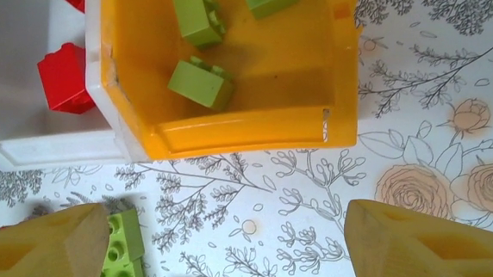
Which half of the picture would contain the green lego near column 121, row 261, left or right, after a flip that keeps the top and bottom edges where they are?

Right.

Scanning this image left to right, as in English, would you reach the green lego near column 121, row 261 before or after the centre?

Before.

